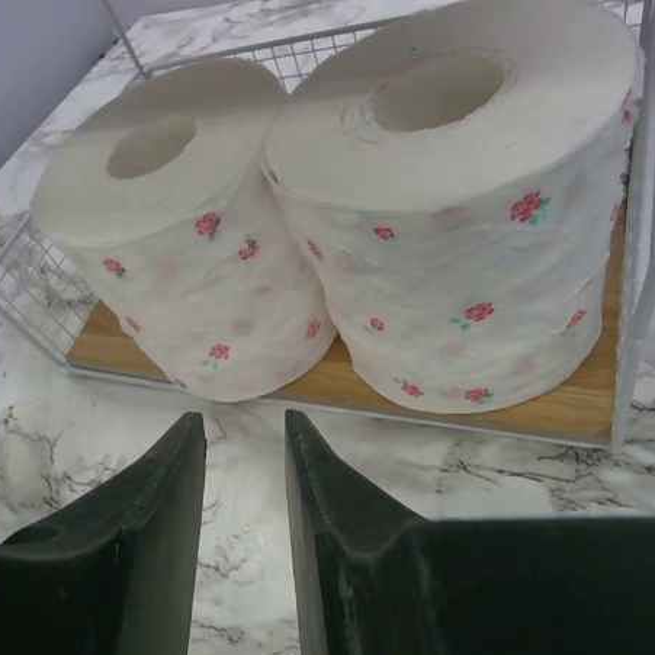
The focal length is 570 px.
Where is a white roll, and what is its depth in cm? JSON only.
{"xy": [446, 160], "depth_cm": 15.8}
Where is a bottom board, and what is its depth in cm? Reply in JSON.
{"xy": [572, 413], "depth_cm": 22.2}
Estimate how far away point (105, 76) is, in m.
0.615
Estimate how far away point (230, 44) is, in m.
0.549
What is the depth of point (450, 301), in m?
0.182
